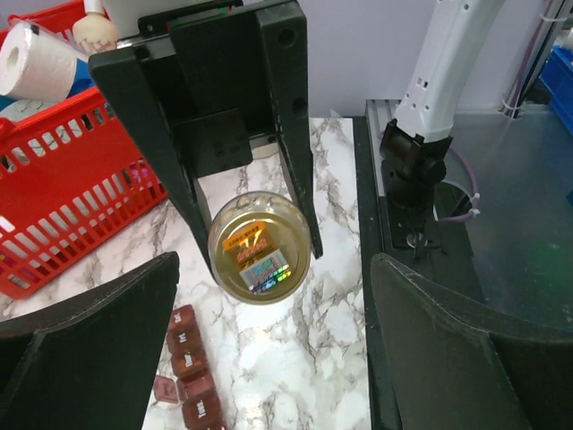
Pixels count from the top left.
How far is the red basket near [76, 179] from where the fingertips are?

414 mm

